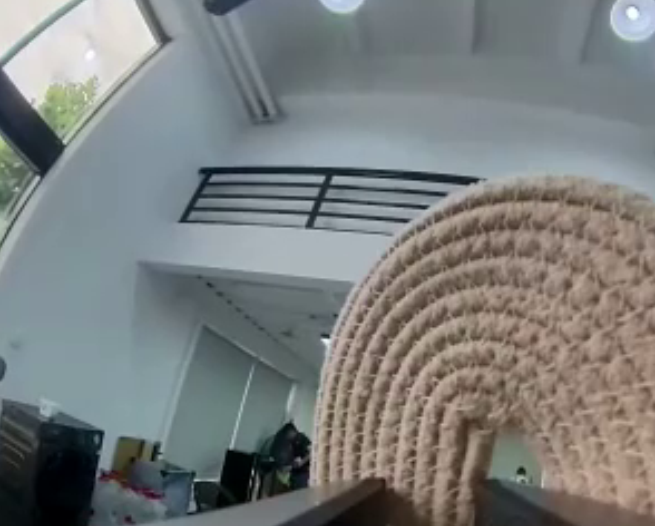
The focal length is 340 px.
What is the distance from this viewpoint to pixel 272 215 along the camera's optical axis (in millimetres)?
3554

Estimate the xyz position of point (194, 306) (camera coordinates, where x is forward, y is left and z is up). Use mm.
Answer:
(4252, 1646, -496)

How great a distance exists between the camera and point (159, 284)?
3712 millimetres

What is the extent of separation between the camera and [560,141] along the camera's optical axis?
313.2 centimetres

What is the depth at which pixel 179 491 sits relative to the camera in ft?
10.02

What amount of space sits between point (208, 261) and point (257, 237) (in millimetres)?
501

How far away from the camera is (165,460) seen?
12.021 ft

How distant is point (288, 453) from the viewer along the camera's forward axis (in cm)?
477.1

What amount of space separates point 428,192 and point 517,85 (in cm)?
209.5

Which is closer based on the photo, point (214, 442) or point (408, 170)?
point (408, 170)

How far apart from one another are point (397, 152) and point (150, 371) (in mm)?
3527

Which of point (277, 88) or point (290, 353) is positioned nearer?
point (277, 88)

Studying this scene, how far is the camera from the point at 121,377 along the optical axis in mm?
3232

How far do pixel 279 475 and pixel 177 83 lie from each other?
532.1 centimetres

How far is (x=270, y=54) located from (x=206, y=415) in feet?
16.44

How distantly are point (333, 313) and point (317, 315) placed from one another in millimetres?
314

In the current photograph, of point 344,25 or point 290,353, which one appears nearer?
point 344,25

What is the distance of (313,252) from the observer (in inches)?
112.01

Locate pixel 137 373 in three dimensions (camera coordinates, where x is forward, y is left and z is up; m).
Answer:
(3.415, 2.041, -1.061)

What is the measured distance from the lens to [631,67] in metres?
3.26

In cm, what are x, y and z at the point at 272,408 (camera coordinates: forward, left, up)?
(624.1, 114.4, -272.2)
